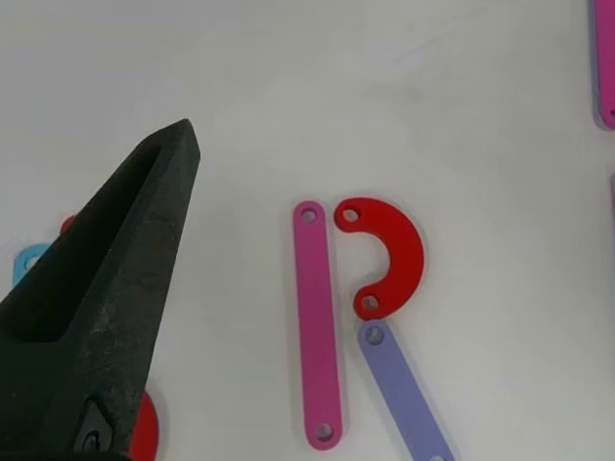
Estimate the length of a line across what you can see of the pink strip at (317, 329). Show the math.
Physical size ≈ 12.9 cm
Edges: (309, 201), (325, 450)
Size in pixels = √((325 − 309)² + (450 − 201)²) = 250 px
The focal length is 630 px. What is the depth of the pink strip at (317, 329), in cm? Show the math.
Distance = focal length × physical size / size in pixels = 630 × 12.9 / 250 = 32.5 cm
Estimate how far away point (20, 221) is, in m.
0.338
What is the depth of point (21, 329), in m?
0.077
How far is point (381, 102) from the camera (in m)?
0.396
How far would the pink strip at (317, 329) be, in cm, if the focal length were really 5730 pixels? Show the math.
Distance = focal length × physical size / size in pixels = 5730 × 12.9 / 250 = 295.7 cm
